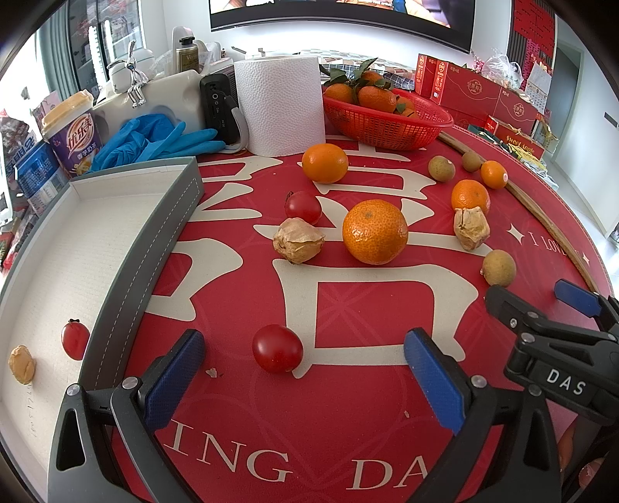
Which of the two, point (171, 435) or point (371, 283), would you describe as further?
point (371, 283)

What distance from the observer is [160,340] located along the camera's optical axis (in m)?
0.11

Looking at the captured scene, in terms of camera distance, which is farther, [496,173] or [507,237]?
[496,173]

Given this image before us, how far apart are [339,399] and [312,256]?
0.251ft

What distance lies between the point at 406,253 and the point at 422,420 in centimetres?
10.2

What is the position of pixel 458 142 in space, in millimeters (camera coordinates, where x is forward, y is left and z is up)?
(252, -220, 174)

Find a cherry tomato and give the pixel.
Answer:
(74, 339)

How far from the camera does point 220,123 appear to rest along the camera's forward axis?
0.694ft

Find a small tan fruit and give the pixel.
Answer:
(22,364)

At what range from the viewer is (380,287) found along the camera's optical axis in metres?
0.13

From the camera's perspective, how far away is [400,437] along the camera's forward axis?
83 millimetres

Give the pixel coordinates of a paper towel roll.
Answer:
[281, 105]

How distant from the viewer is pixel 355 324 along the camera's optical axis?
0.12m

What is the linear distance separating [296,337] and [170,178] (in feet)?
0.55

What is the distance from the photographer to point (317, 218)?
151 mm

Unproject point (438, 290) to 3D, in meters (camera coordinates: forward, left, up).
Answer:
(0.128, -0.083, -0.016)

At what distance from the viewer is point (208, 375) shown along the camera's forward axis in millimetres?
102

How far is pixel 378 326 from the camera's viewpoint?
11.7 cm

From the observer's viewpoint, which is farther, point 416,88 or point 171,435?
point 416,88

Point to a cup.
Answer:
(72,136)

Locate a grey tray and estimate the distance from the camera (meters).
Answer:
(155,248), 0.126 meters

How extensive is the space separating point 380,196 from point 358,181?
25 millimetres
